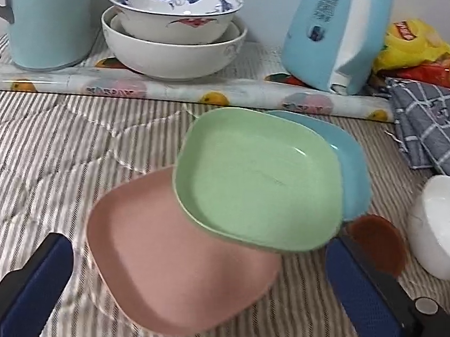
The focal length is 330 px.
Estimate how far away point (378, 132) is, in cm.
43.3
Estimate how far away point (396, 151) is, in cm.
40.9
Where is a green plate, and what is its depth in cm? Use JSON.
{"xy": [256, 179], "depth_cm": 29.9}
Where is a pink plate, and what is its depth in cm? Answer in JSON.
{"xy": [179, 280], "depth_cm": 25.1}
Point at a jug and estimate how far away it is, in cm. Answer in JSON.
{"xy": [45, 10], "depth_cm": 36.3}
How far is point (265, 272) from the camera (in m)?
0.248
